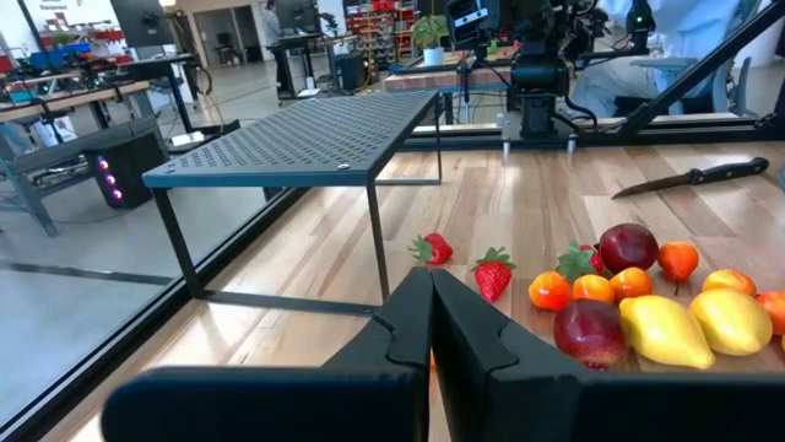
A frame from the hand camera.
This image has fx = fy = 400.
distance, fingertips to the yellow lemon at (731, 314): 27.5 centimetres
horizontal and vertical end effector correction for the fruit at (664, 332): 17.2 centimetres to the right / 10.4 centimetres down
tool tip to the fruit at (664, 332) along axis: 13.0 centimetres
